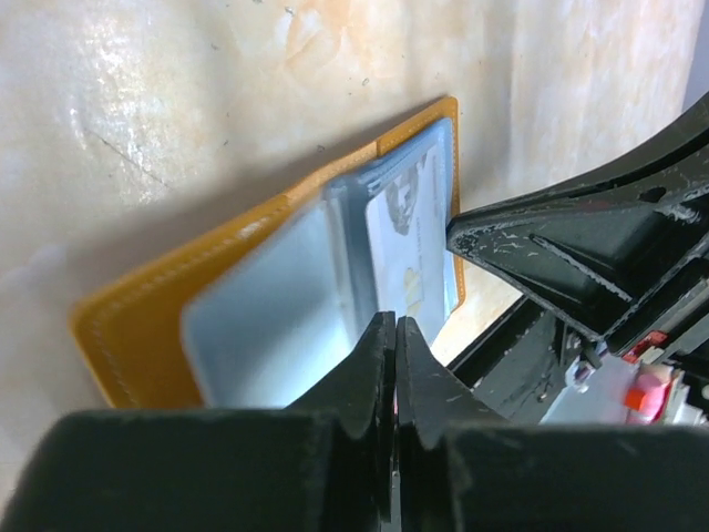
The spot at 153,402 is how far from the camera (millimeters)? I'd say 125 millimeters.
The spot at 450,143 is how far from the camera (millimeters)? I'd say 192 millimeters.
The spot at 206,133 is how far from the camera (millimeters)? I'd say 124 millimeters.
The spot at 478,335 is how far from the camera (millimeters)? I'd say 275 millimeters.
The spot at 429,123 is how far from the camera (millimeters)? I'd say 184 millimeters.
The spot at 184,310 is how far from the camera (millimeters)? I'd say 123 millimeters.
